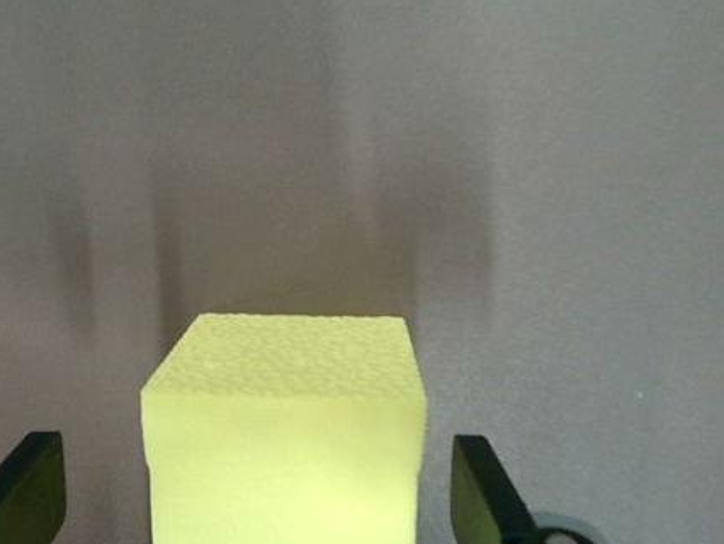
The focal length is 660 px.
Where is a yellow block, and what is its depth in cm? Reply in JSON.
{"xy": [284, 420], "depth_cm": 13.4}
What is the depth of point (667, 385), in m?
0.188
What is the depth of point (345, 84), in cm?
18.3
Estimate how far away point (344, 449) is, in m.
0.135
